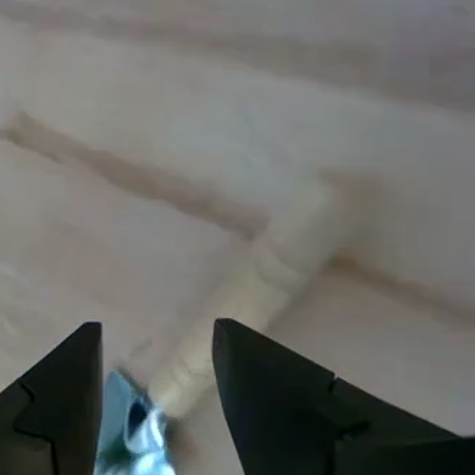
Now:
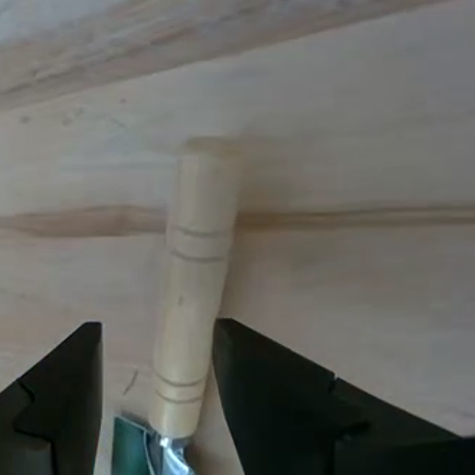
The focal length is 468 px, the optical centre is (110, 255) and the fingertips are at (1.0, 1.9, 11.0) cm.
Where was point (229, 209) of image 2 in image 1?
[327, 249]
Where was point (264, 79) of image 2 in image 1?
[417, 138]
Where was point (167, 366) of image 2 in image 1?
[194, 356]
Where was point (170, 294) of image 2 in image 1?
[230, 297]
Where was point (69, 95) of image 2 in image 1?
[208, 61]
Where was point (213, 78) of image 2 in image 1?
[366, 113]
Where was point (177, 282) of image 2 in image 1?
[243, 293]
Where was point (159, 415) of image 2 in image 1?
[161, 391]
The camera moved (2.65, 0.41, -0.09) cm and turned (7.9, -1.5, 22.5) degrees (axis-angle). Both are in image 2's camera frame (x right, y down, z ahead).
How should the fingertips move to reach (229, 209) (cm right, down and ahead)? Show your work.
Match in image 1: (327, 249)
Lens distortion: small
Corrected for the turn = (327, 249) rotated by (-7.9, 1.5, -22.5) degrees = (334, 226)
Disparity in x = 334 - 229 = 105 px
Pixels from centre = 334 - 110 = 224 px
Depth = (focal length * move right - pixels from centre * move ahead) / disparity = (468 * 2.65 - 224 * (-0.09)) / 105 = (1240.2 - (-20.16)) / 105 = 1260.36 / 105 = 12.0 cm
Right of the camera = (x - centre x) * depth / focal length = (229 - 110) * 12.0 / 468 = 3.1 cm
Down from the camera = (y - centre y) * depth / focal length = (209 - 255) * 12.0 / 468 = -1.2 cm
Offset = (right, down, depth) - fingertips = (3.1, -1.2, 12.0) - (1.0, 1.9, 11.0) = (2.1, -3.1, 1.0) cm
If I closed now, would that point be between the fingertips? no
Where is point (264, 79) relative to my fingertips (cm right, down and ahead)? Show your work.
Match in image 1: (417, 138)
Lens distortion: small
Corrected for the turn = (417, 138) rotated by (-7.9, 1.5, -22.5) degrees = (367, 95)
Disparity in x = 367 - 264 = 103 px
Pixels from centre = 367 - 110 = 257 px
Depth = (focal length * move right - pixels from centre * move ahead) / disparity = (468 * 2.65 - 257 * (-0.09)) / 103 = (1240.2 - (-23.13)) / 103 = 1263.33 / 103 = 12.3 cm
Right of the camera = (x - centre x) * depth / focal length = (264 - 110) * 12.3 / 468 = 4.0 cm
Down from the camera = (y - centre y) * depth / focal length = (79 - 255) * 12.3 / 468 = -4.6 cm
Offset = (right, down, depth) - fingertips = (4.0, -4.6, 12.3) - (1.0, 1.9, 11.0) = (3.0, -6.5, 1.3) cm
If I closed now, would that point be between the fingertips? no
